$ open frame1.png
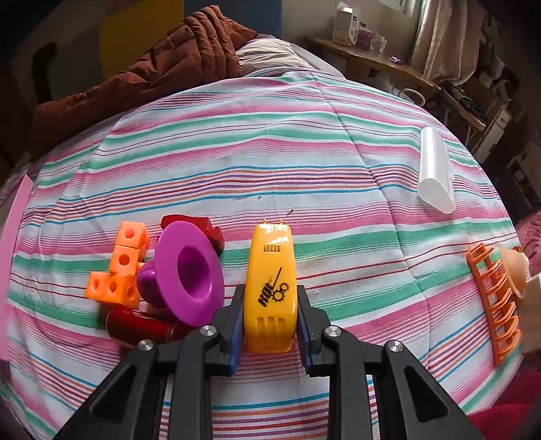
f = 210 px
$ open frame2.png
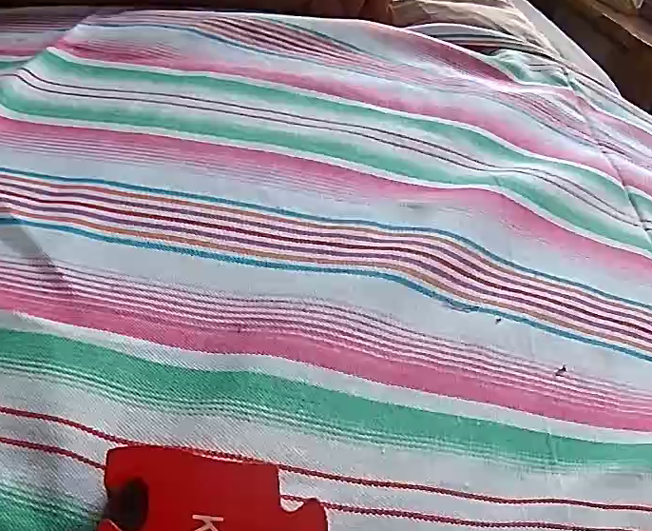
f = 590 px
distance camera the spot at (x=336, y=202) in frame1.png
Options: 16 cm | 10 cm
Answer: 16 cm
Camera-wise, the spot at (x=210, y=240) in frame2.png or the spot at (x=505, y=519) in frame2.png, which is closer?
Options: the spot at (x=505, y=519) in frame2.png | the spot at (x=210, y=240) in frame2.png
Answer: the spot at (x=505, y=519) in frame2.png
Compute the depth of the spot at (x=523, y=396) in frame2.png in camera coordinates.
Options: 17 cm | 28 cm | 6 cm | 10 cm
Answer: 17 cm
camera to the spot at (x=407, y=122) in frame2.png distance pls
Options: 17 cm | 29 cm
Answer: 29 cm
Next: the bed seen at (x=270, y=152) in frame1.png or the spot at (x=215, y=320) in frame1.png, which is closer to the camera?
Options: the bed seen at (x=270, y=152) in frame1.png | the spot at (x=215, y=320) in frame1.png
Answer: the spot at (x=215, y=320) in frame1.png
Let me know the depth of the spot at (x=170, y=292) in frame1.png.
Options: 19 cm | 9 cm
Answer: 9 cm
